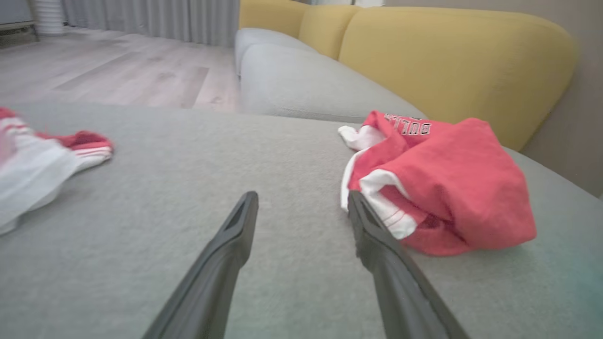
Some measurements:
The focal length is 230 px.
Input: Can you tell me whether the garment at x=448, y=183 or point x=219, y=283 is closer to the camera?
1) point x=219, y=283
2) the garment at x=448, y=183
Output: 1)
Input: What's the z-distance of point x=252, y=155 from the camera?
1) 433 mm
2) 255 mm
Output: 2)
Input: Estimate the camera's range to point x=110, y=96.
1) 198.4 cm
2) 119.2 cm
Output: 2)
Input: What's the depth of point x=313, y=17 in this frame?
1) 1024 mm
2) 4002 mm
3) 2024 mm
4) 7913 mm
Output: 3)
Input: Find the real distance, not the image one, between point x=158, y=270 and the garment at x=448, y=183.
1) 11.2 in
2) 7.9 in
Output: 2)
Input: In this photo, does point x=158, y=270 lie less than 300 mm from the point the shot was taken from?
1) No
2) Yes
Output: 2)
